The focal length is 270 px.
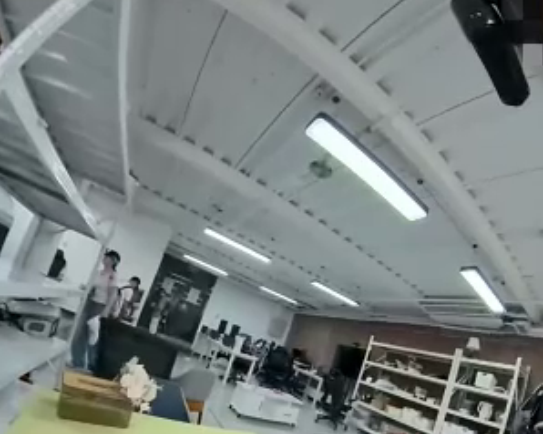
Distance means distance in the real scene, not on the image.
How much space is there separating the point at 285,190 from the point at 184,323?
11.598 ft

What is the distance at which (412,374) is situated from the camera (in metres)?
3.751

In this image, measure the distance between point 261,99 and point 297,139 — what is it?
19.42 inches

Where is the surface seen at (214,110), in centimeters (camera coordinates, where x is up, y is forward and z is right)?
(103.4, 273.6, -54.6)

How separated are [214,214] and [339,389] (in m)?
3.911

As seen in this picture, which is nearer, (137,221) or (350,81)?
(350,81)

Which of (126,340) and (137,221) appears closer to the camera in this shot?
(126,340)

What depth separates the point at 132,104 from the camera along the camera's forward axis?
9.729ft

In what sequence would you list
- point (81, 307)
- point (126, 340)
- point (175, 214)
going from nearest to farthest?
point (126, 340), point (81, 307), point (175, 214)

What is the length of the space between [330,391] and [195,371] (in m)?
3.518

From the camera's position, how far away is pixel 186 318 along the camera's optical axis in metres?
5.233

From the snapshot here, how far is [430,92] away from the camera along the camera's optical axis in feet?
5.536

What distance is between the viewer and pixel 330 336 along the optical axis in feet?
16.886

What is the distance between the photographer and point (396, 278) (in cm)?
423.0

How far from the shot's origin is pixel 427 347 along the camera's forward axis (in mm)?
3953

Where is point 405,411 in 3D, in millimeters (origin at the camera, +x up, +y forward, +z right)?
(-3115, 3432, 2252)

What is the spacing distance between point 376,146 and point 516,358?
3.831 m

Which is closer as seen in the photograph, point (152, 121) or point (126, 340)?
point (126, 340)

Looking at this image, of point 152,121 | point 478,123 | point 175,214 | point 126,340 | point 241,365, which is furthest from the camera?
point 175,214

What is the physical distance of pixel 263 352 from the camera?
4.852 meters

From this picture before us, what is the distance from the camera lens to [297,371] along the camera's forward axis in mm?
4656

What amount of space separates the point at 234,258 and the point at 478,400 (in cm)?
509.5

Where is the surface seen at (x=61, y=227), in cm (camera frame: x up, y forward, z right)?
(2.6, 206.3, -172.4)
